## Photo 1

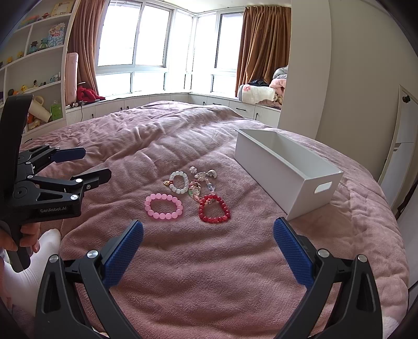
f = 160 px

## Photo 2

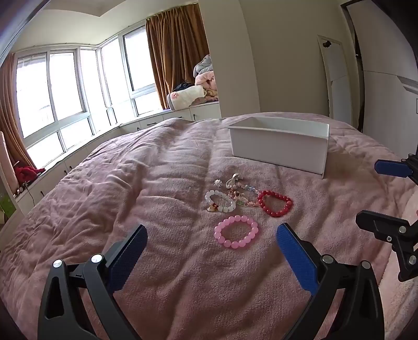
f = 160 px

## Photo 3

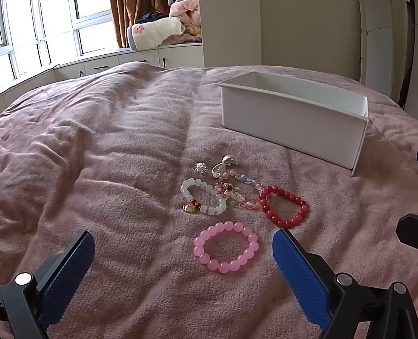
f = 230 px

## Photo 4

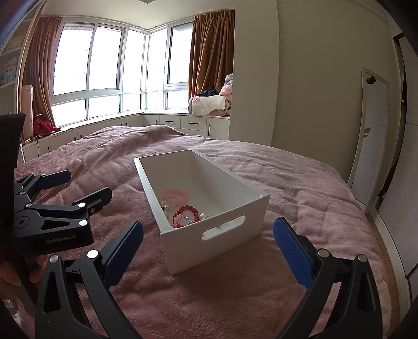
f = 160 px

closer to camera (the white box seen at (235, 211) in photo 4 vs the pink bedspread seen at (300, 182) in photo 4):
white box
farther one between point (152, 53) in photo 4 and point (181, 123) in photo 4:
point (152, 53) in photo 4
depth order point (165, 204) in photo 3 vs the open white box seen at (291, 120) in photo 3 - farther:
open white box seen at (291, 120) in photo 3
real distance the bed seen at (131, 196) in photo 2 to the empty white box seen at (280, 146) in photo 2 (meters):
0.40
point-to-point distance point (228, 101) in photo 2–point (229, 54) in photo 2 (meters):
0.46
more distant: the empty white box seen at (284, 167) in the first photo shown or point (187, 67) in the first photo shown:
point (187, 67) in the first photo shown
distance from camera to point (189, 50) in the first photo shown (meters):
2.45
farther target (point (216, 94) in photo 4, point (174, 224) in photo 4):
point (216, 94) in photo 4
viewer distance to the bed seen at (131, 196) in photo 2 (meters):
0.37
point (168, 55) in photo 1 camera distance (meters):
2.18
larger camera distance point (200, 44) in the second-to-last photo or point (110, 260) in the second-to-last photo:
point (200, 44) in the second-to-last photo
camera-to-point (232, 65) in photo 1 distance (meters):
2.20
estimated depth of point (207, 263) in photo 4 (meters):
0.23
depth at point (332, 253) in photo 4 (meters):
0.20
